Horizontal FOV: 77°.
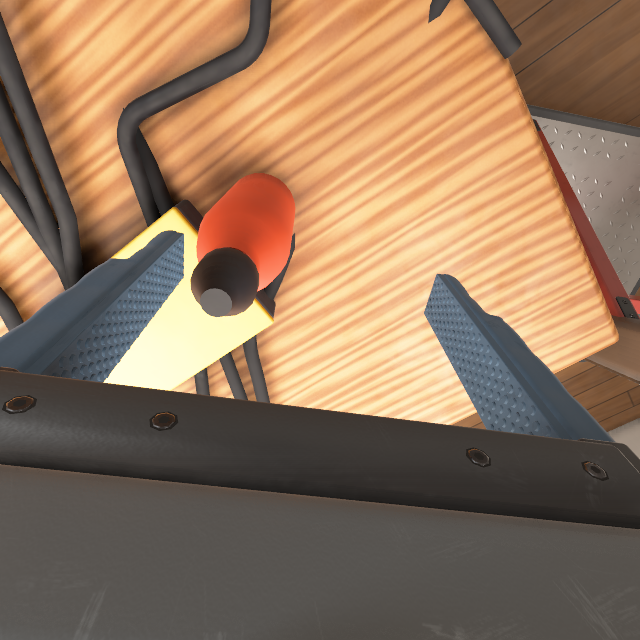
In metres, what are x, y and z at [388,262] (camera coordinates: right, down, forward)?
(0.072, -0.060, 0.417)

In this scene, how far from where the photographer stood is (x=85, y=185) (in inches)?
14.75

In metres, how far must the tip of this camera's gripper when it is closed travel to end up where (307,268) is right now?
0.21

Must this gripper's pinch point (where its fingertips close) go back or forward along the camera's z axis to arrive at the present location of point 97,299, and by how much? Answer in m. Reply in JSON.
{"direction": "back", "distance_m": 0.083}

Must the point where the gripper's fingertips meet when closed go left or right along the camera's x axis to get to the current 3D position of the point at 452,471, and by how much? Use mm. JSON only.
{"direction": "right", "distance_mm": 29}

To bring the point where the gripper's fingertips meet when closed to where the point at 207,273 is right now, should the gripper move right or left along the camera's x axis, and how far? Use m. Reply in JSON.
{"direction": "left", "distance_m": 0.053}

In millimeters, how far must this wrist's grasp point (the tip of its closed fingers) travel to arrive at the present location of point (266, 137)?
212

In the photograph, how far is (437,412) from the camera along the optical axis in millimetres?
515

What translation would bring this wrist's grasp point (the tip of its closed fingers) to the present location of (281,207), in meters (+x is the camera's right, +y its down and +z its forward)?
(-0.024, -0.062, 0.094)

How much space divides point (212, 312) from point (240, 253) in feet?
0.13

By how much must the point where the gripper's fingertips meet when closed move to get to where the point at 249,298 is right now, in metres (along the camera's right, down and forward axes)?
(-0.034, 0.012, 0.011)

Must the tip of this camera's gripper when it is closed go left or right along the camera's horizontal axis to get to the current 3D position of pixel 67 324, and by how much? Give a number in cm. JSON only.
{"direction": "left", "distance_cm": 6.4}

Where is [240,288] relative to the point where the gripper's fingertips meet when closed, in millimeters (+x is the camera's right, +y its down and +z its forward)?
(-37, 7, 2)

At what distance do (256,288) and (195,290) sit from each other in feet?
0.11

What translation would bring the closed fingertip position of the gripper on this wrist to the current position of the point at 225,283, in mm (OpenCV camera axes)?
(-43, 5, -5)

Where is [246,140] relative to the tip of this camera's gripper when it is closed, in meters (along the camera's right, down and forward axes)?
(-0.061, -0.139, 0.153)

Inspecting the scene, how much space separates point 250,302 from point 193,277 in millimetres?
33

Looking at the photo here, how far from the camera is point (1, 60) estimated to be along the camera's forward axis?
1.002 feet

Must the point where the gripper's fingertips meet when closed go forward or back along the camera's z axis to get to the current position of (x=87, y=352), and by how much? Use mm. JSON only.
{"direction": "back", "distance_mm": 94}

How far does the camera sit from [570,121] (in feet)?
2.81
